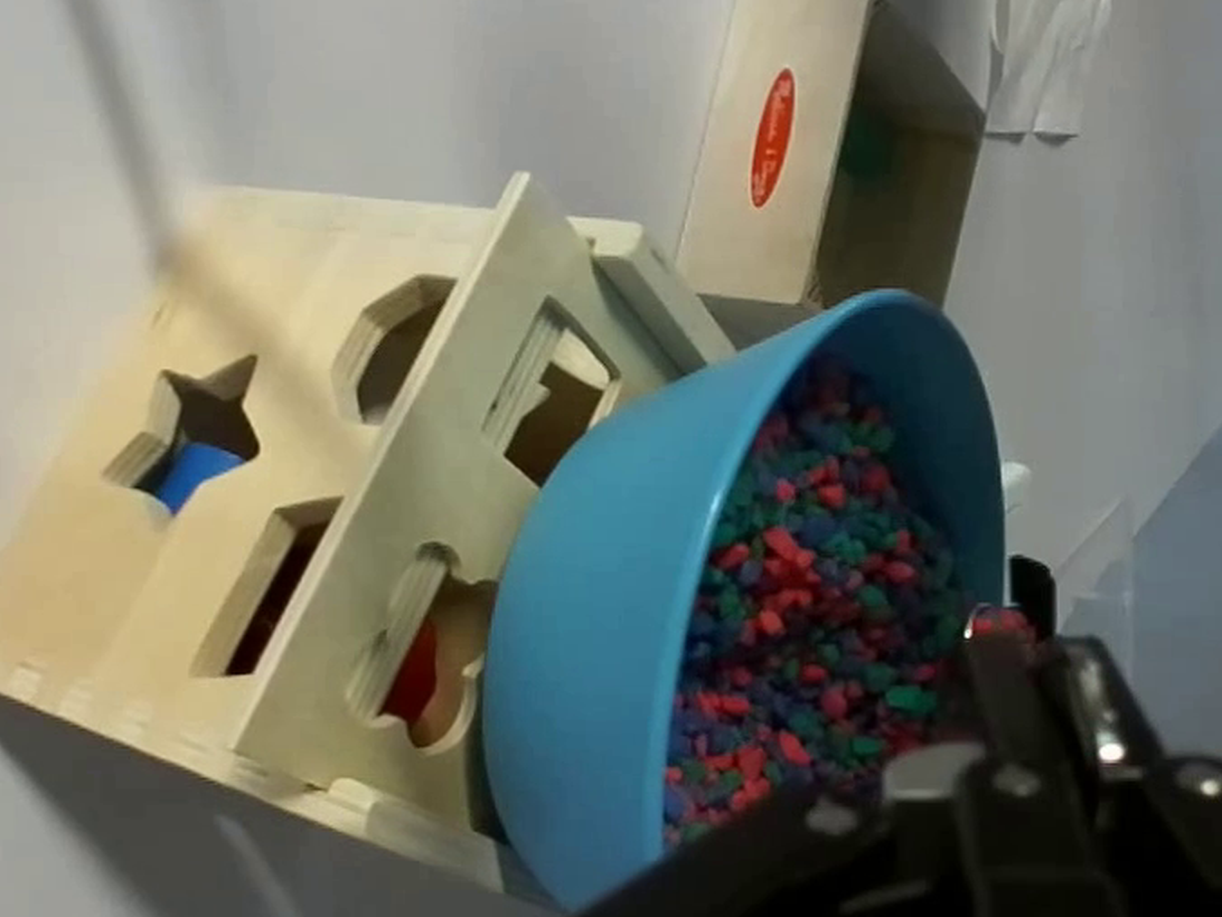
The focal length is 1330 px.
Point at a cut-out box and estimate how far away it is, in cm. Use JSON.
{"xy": [340, 532], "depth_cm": 24.3}
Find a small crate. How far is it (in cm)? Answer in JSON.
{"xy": [799, 80], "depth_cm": 51.3}
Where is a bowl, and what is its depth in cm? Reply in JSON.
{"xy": [599, 581], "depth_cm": 23.7}
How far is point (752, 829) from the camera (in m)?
0.118
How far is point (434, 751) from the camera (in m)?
0.277
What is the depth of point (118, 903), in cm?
35.9
